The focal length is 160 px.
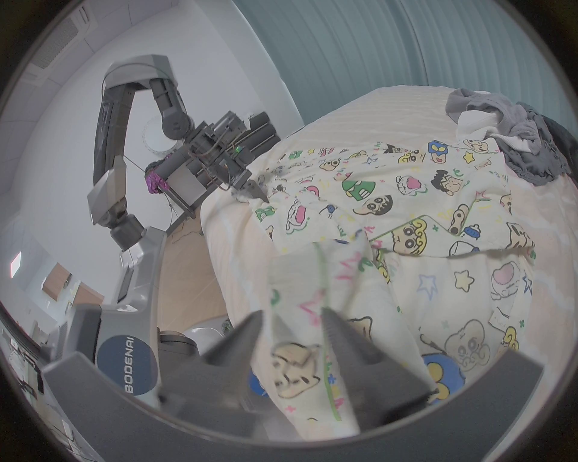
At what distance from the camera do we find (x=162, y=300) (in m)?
1.089

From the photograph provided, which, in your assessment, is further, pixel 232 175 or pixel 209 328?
pixel 209 328

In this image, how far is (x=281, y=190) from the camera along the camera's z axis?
286 millimetres

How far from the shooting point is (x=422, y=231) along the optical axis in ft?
0.424

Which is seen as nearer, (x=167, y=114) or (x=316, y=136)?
(x=167, y=114)

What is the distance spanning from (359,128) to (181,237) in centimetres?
204.0

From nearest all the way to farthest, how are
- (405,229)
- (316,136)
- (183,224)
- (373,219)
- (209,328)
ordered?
(405,229), (373,219), (209,328), (316,136), (183,224)

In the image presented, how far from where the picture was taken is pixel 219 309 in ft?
2.576

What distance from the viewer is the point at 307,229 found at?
20.2 centimetres

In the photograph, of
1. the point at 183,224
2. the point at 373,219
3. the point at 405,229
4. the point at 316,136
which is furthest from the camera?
the point at 183,224

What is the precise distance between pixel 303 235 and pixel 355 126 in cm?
45.8

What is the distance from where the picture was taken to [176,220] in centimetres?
195.3

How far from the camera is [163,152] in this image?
1.494 metres

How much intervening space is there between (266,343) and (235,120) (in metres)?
0.371

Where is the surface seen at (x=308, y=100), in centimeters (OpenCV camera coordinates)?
(27.2, -175.8, 171.6)

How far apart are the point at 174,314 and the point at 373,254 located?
1.354m

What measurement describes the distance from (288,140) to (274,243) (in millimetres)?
566

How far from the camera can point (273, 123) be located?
5.994 feet

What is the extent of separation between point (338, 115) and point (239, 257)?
0.735m

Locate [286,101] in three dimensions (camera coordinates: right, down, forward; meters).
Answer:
(-0.033, -1.774, 1.753)

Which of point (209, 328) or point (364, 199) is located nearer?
point (364, 199)

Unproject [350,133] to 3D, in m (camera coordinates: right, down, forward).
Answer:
(0.186, -0.294, 0.402)

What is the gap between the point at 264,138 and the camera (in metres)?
1.822
